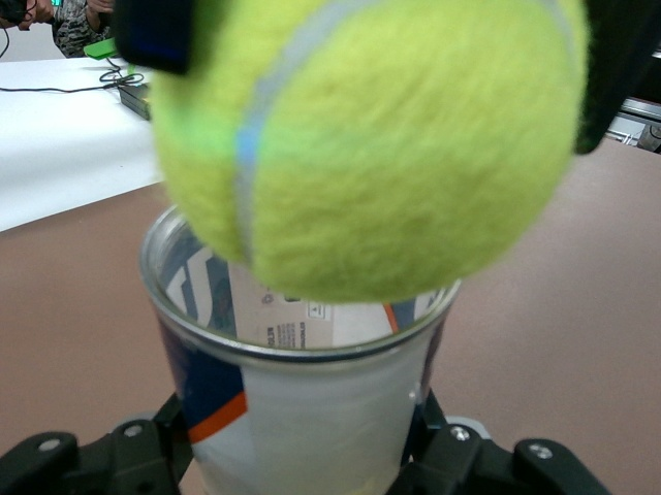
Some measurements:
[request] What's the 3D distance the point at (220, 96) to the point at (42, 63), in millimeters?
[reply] around 1127 millimeters
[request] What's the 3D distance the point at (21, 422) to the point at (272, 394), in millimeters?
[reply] around 262 millimeters
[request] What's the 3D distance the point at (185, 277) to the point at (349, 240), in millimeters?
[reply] around 72 millimeters
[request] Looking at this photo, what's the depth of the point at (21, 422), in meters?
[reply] around 0.254 meters
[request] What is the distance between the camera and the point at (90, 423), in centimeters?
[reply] around 25.9 centimeters
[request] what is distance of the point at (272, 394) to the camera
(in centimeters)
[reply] around 8.7 centimeters
